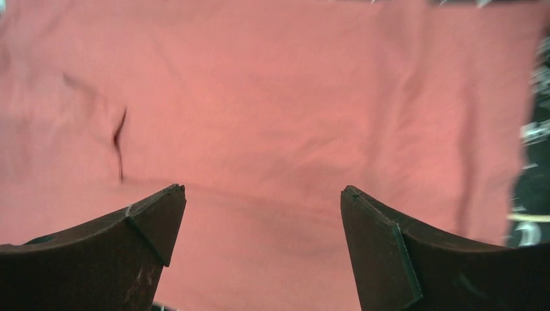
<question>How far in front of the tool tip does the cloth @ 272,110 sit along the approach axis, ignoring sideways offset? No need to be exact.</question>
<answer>14 centimeters</answer>
